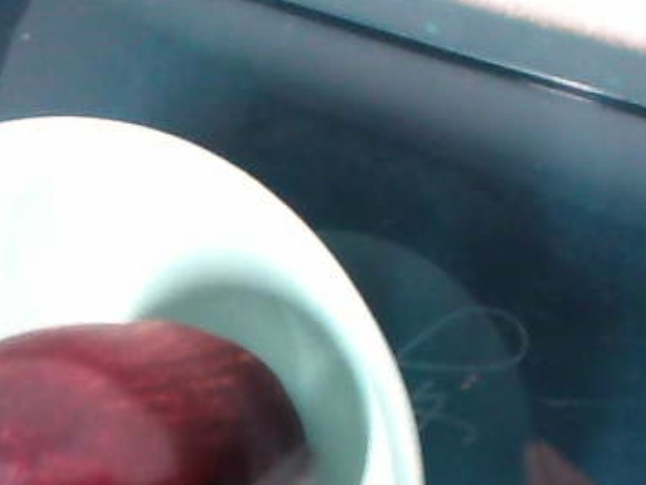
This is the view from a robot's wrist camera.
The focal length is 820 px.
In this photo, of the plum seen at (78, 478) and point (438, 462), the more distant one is point (438, 462).
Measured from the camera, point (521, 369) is 0.156 m away.
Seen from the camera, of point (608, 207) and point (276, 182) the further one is point (276, 182).
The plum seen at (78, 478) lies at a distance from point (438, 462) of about 0.070 m.
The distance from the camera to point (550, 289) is 0.156 m.
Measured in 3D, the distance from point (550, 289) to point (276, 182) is 0.063 m.
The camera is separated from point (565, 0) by 0.166 m.
